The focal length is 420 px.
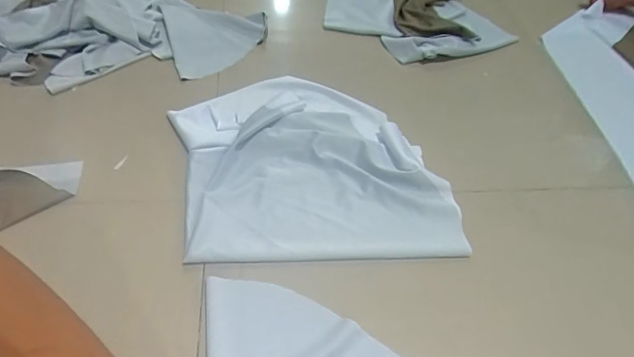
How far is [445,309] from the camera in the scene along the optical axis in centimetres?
48.4

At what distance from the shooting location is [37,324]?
0.870 feet

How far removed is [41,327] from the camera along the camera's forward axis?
0.27 meters

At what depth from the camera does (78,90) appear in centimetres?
61.4

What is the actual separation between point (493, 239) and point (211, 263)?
0.34 m

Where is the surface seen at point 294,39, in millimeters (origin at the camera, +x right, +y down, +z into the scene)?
(-41, -252, 763)

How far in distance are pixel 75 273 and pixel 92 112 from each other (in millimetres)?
258

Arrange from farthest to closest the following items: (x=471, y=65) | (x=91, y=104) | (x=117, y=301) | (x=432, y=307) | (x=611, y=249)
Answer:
(x=471, y=65) > (x=91, y=104) > (x=611, y=249) > (x=432, y=307) > (x=117, y=301)

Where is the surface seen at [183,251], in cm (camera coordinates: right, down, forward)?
(-14.7, 8.0, 46.1)

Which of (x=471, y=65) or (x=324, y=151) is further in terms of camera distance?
(x=471, y=65)

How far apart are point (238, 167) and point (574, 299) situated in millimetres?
441

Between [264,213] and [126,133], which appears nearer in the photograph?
[264,213]

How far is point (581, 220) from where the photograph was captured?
1.858 ft

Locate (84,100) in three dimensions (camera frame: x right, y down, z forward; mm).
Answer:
(-337, -113, 609)

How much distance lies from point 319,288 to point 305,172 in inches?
6.08

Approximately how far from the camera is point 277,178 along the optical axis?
1.779 feet

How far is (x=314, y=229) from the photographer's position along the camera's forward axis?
1.638ft

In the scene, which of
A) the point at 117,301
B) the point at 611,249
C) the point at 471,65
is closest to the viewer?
the point at 117,301

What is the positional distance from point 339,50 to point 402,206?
398 millimetres

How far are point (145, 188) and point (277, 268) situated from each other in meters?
0.19

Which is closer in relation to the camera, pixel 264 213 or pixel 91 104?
pixel 264 213

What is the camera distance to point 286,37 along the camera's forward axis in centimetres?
78.5

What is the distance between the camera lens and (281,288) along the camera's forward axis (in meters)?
0.45
